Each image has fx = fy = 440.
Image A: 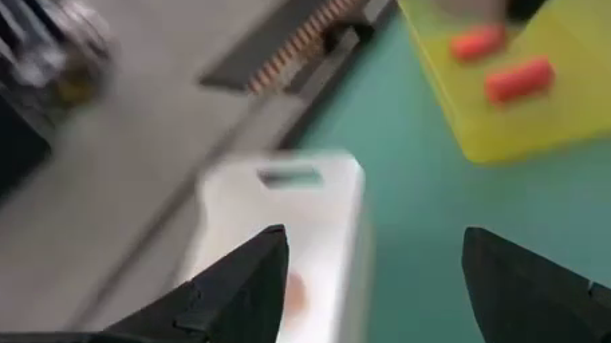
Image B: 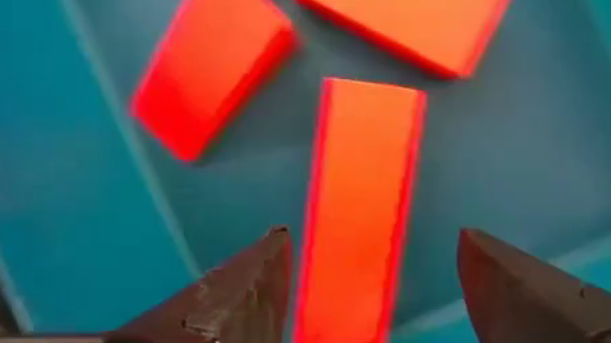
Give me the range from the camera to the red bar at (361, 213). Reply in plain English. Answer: The range from the camera to the red bar at (361, 213) is 5.4 in.
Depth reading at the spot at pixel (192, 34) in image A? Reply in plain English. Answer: The camera depth at the spot at pixel (192, 34) in image A is 121.6 in.
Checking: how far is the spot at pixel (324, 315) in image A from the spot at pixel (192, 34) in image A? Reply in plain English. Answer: The spot at pixel (324, 315) in image A and the spot at pixel (192, 34) in image A sit about 120.6 in from each other.
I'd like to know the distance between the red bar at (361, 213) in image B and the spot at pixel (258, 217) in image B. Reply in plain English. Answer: The distance of the red bar at (361, 213) in image B from the spot at pixel (258, 217) in image B is about 1.7 in.
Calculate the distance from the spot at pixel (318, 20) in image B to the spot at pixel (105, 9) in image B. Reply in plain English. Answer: The estimated distance from the spot at pixel (105, 9) in image B to the spot at pixel (318, 20) in image B is 3.1 in.
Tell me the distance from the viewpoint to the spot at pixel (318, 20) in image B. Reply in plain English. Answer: The photo places the spot at pixel (318, 20) in image B at a depth of 6.0 in.
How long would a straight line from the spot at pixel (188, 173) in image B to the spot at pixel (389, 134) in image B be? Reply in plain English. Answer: The direct distance between the spot at pixel (188, 173) in image B and the spot at pixel (389, 134) in image B works out to 3.0 in.
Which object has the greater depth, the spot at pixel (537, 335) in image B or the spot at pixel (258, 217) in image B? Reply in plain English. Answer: Of the spot at pixel (537, 335) in image B and the spot at pixel (258, 217) in image B, the one farther from the camera is the spot at pixel (258, 217) in image B.
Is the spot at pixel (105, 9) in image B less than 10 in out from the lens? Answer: Yep.
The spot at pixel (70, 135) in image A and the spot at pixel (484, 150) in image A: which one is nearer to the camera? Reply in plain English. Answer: Depth-wise, of the spot at pixel (70, 135) in image A and the spot at pixel (484, 150) in image A, the nearer is the spot at pixel (484, 150) in image A.
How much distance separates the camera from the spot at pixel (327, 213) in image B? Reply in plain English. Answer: The spot at pixel (327, 213) in image B is at a depth of 5.5 in.
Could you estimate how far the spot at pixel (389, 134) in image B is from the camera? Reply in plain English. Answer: In camera coordinates, the spot at pixel (389, 134) in image B has a depth of 5.3 in.
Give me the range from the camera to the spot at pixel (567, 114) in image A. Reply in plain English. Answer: By my estimate, the spot at pixel (567, 114) in image A is 13.6 in from the camera.
